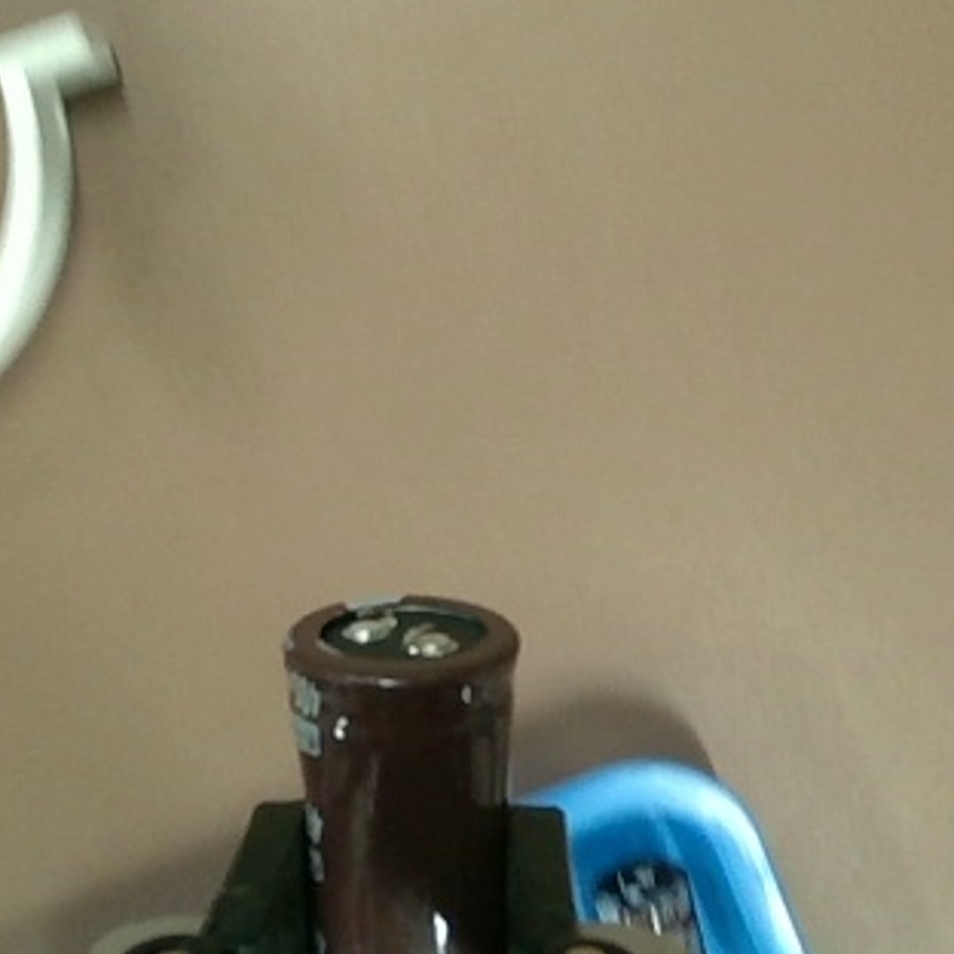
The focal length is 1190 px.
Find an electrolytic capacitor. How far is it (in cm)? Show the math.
Location: (402, 869)
Edges: (310, 859), (509, 859)
Apparent size = 509 − 310 = 199 px
Actual size ≈ 2.5 cm
Depth = focal length × actual size ÷ apparent size = 1190 × 2.5 ÷ 199 = 14.9 cm
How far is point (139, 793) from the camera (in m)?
0.371
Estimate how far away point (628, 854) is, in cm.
37.3
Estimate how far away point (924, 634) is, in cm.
37.0
